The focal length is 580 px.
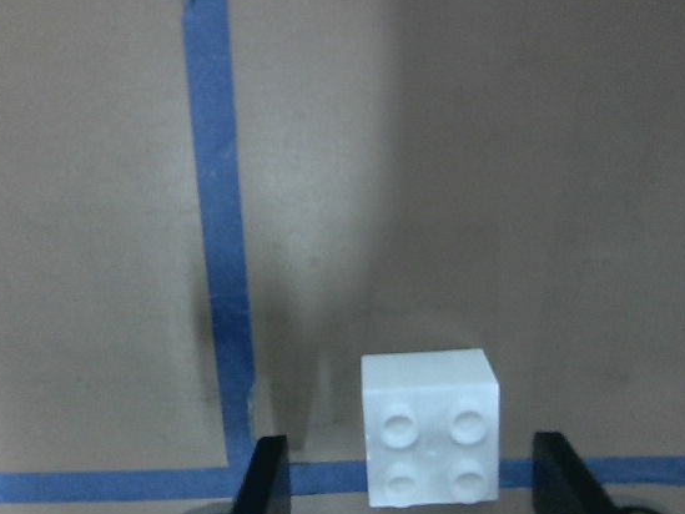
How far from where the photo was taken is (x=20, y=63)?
135 mm

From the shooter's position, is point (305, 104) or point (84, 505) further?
point (84, 505)

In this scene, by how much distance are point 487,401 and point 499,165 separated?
0.056 metres

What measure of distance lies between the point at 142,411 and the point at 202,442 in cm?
1.8

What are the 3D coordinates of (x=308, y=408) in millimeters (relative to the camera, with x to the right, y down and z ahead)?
(-9, 41, 158)

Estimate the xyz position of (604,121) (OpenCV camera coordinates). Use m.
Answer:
(0.062, -0.032, 0.134)

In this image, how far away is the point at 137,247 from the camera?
0.147 meters

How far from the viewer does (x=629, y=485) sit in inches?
6.37

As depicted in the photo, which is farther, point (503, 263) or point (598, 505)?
point (503, 263)

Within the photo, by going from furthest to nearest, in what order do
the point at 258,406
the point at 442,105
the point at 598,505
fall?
the point at 258,406
the point at 442,105
the point at 598,505

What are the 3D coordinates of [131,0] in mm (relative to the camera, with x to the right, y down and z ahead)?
(-47, -57, 130)

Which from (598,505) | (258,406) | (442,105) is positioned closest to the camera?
(598,505)

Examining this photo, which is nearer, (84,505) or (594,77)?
(594,77)

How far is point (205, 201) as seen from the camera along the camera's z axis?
14.3cm

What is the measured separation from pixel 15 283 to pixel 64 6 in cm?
6.9

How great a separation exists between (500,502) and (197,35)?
14.7 centimetres

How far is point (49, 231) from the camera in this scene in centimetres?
14.6

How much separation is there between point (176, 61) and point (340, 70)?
3.7 centimetres

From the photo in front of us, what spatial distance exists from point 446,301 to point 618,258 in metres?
0.044

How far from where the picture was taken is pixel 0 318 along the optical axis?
153 mm

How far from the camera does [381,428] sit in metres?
0.133

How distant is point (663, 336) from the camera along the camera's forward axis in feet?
0.488

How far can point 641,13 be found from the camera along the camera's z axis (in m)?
0.127
